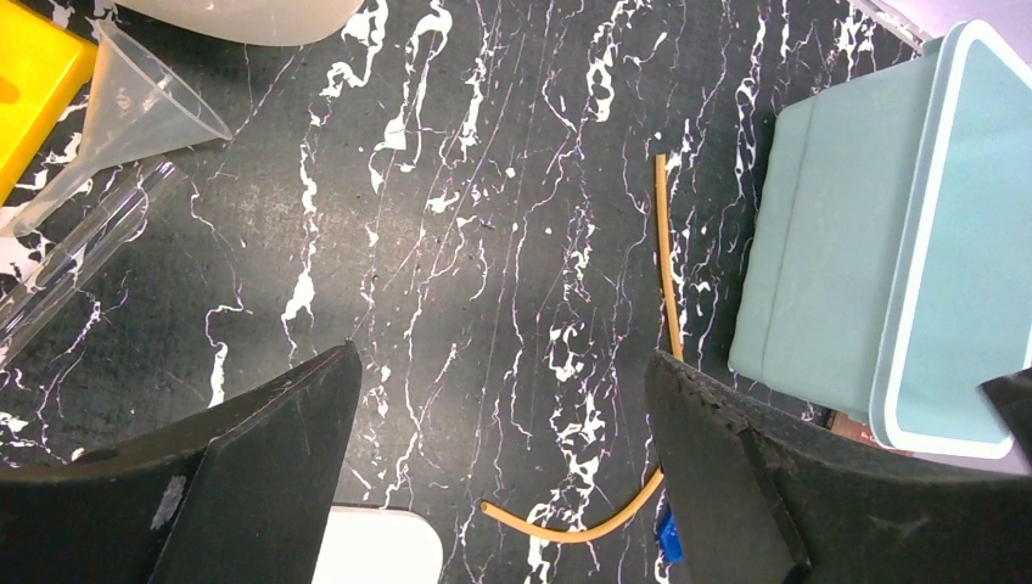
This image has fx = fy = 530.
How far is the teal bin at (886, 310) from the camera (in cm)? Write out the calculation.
True span ≈ 25.7 cm
Edges: (868, 422), (942, 39)
Span in pixels = √((942 − 868)² + (422 − 39)²) = 390 px
Distance = focal length × true span / span in pixels = 530 × 25.7 / 390 = 34.9 cm
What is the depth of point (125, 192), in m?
0.252
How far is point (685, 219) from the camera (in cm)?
43.1
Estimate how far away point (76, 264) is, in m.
0.246
